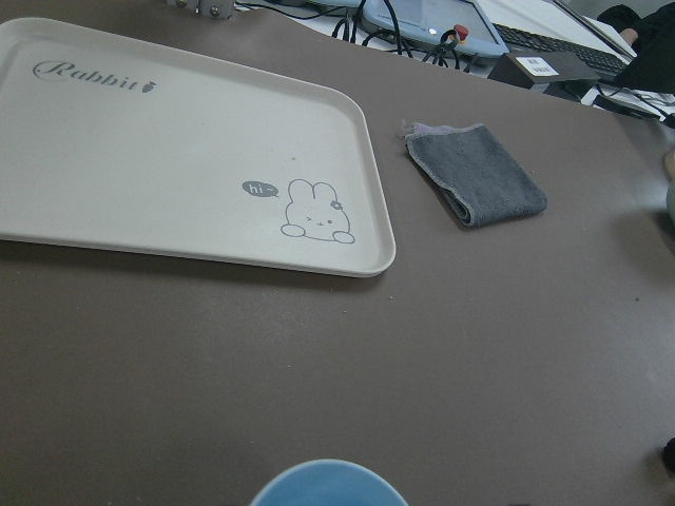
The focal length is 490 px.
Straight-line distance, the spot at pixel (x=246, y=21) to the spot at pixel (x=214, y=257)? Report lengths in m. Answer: ~0.32m.
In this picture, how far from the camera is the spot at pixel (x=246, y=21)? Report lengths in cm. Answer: ~52cm.
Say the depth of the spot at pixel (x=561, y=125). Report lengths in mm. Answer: ~654mm.
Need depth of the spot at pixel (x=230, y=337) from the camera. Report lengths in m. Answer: ~0.30m.
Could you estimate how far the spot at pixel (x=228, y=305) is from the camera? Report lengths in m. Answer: ~0.31m.
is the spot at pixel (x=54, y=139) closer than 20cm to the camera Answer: Nope.
